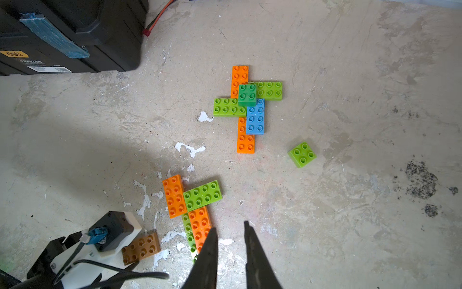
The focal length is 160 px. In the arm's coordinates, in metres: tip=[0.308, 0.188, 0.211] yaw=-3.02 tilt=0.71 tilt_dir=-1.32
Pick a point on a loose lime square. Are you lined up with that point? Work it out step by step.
Loose lime square: at (301, 154)
Where the gripper would land if lowered vertically: (242, 203)
Gap right in the picture ≈ 0.101 m
Gap up in the picture ≈ 0.078 m
Picture right, in the arm's axes = (cos(yaw), sin(yaw)) = (cos(-3.02), sin(-3.02)) = (-0.993, -0.121)
Picture up, in the arm's axes = (-sin(yaw), cos(yaw)) = (0.121, -0.993)
Move = gap right × picture right + gap up × picture up = 0.101 × (-0.993, -0.121) + 0.078 × (0.121, -0.993) = (-0.091, -0.090) m
Goal = tip + move = (0.308, 0.188) + (-0.091, -0.090) = (0.217, 0.098) m
Length of the move = √((-0.091)² + (-0.090)²) = 0.128 m
Lined up (within 0.02 m)? 0.128 ≥ 0.02, so no
